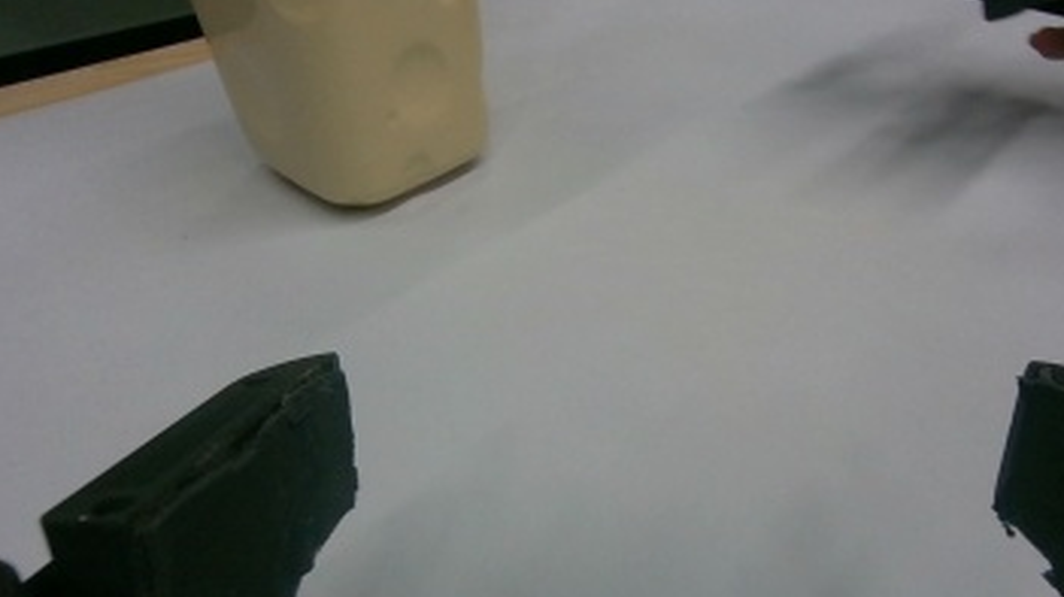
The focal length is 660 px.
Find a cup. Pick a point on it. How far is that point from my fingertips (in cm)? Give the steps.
Where the fingertips would meet: pixel (671, 369), depth ~ 11.2 cm
Cup: pixel (356, 86), depth ~ 22.8 cm
Forward = object depth - fingertip depth = 22.8 - 11.2 = 11.6 cm
Right of the fingertips ~ -9.9 cm
Down from the fingertips ~ -9.7 cm
Distance = sqrt(forward**2 + right**2 + down**2) = sqrt(11.6**2 + (-9.9)**2 + (-9.7)**2) = 18.1 cm
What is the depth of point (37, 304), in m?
0.222
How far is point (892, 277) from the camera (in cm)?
25.0
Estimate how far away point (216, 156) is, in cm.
29.5
